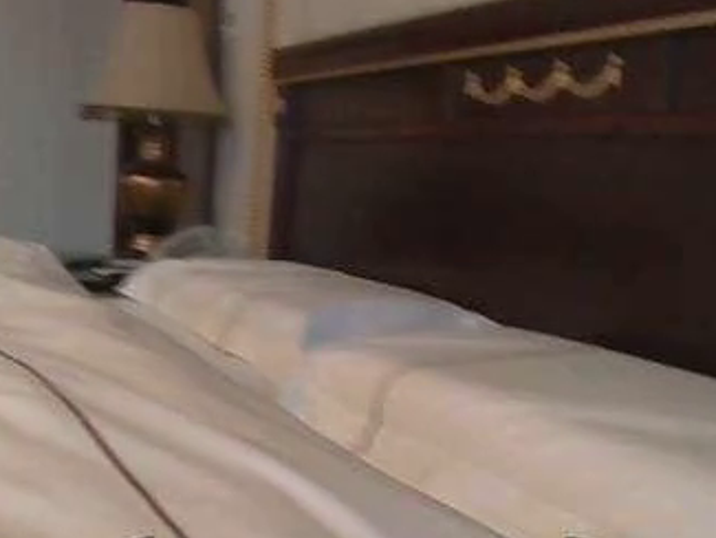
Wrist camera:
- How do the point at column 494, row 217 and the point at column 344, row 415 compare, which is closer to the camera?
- the point at column 344, row 415
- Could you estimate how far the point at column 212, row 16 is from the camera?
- 2.79 m
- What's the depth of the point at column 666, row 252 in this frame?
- 1.20 m
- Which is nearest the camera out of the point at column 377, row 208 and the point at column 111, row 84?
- the point at column 377, row 208
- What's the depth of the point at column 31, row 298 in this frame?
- 0.99 m
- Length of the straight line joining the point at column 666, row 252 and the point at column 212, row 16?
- 1.97 m
